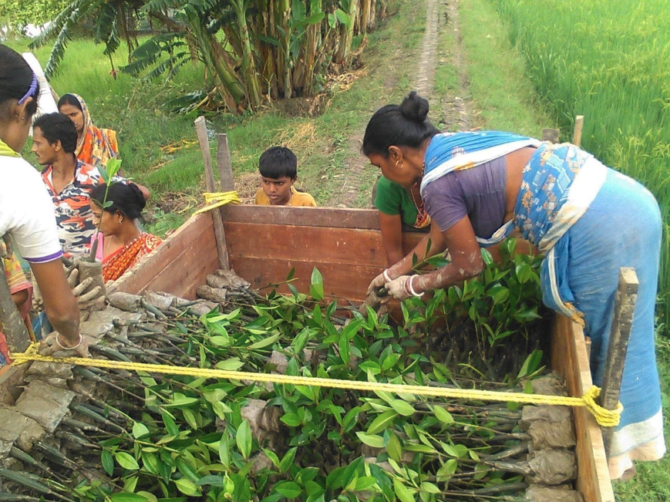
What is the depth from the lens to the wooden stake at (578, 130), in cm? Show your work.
Edge pixels: (580, 114), (576, 145)
Actual size across the line of sight ≈ 14.0 cm
Size in pixels = √((580 - 576)² + (145 - 114)²) = 31 px
Focal length ≈ 530 px
Distance from the camera = focal length × actual size / size in pixels = 530 × 14.0 / 31 = 239.4 cm
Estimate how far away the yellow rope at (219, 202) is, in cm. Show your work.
Edge pixels: (192, 214), (240, 202)
Actual size across the line of sight ≈ 24.9 cm
Size in pixels = √((240 - 192)² + (214 - 202)²) = 49 px
Distance from the camera = focal length × actual size / size in pixels = 530 × 24.9 / 49 = 269.3 cm
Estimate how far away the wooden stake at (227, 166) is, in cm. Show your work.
Edge pixels: (220, 133), (228, 191)
Actual size across the line of sight ≈ 29.8 cm
Size in pixels = √((228 - 220)² + (191 - 133)²) = 59 px
Distance from the camera = focal length × actual size / size in pixels = 530 × 29.8 / 59 = 267.7 cm
